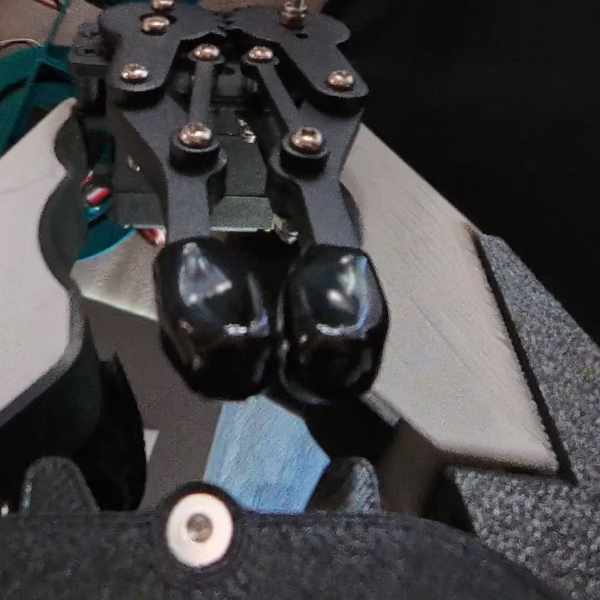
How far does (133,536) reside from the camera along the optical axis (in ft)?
0.184

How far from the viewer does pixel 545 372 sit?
0.080 metres

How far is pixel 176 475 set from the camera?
0.470m

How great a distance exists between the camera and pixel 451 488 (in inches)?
2.81

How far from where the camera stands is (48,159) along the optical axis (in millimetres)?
99

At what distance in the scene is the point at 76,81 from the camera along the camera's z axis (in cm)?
10.2

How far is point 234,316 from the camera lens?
70 millimetres

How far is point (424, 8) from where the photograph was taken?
0.331 meters
